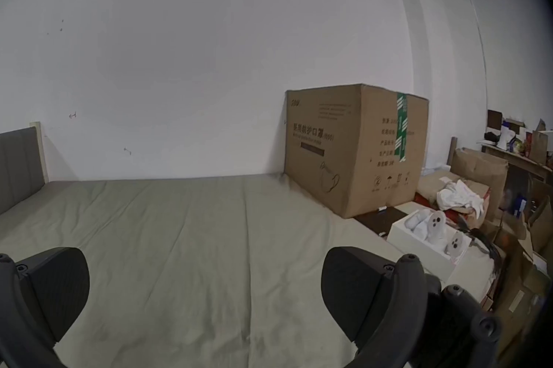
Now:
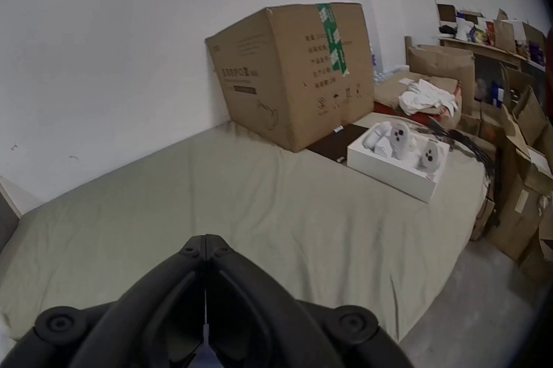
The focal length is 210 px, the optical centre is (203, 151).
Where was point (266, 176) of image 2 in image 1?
[318, 230]
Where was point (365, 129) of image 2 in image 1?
[405, 214]
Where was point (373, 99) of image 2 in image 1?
[416, 190]
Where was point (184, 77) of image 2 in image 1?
[257, 118]
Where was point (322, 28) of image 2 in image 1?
[396, 114]
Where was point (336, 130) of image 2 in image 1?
[380, 209]
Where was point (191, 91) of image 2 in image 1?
[259, 134]
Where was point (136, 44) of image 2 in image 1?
[226, 73]
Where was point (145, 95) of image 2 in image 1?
[218, 122]
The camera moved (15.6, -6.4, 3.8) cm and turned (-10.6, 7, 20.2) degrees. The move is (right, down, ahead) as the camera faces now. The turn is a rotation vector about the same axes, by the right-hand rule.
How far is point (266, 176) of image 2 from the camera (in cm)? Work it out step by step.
Match in image 1: (318, 230)
Lens distortion: too large to triangulate
Depth by eye: about 63.7 cm
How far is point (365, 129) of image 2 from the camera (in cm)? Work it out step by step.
Match in image 1: (405, 214)
Lens distortion: too large to triangulate
Depth by eye: about 66.3 cm
